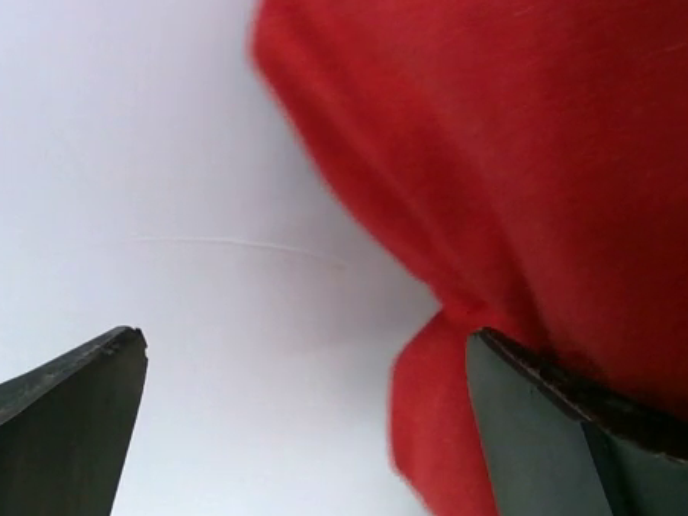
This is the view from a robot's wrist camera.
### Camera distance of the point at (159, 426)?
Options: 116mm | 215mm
215mm

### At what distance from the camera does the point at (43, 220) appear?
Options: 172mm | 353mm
172mm

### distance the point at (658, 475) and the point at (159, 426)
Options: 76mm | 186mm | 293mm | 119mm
186mm

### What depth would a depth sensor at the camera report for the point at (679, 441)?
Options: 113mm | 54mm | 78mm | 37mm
78mm

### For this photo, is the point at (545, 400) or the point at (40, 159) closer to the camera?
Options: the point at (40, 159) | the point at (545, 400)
the point at (545, 400)

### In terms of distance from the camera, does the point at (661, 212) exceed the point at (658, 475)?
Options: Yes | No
Yes

